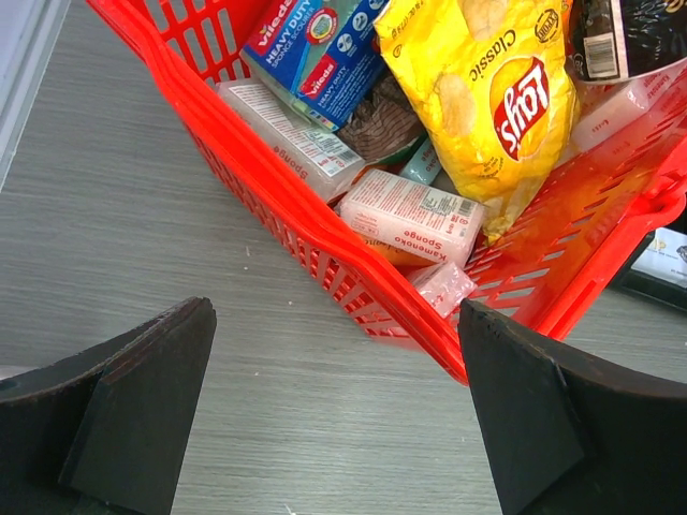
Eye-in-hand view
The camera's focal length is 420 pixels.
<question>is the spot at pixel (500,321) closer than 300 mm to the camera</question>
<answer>yes</answer>
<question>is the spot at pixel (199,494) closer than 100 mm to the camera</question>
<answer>no</answer>
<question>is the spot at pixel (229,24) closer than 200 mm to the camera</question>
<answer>no</answer>
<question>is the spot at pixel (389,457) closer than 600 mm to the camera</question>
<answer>yes</answer>
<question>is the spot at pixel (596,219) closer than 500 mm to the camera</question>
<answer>yes</answer>
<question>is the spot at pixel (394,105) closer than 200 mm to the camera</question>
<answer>no</answer>
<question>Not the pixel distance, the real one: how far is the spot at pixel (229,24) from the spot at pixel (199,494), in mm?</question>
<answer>The straight-line distance between the spot at pixel (229,24) and the spot at pixel (199,494) is 384 mm.</answer>
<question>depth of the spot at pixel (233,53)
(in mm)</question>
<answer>The distance between the lens and the spot at pixel (233,53) is 339 mm.</answer>
